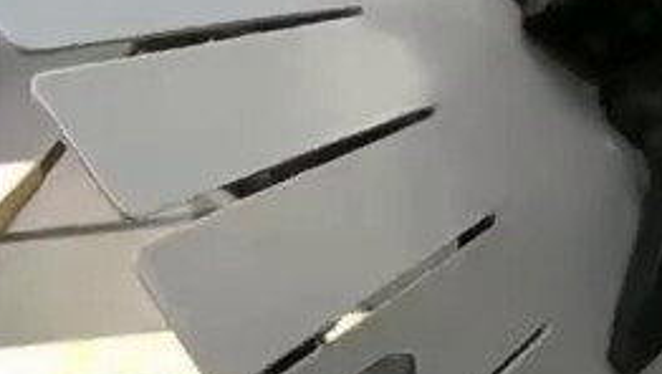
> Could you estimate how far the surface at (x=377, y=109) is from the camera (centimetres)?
20.8 centimeters
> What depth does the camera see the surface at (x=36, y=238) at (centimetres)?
290.5 centimeters
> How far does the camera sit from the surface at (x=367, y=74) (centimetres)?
21.2 centimeters
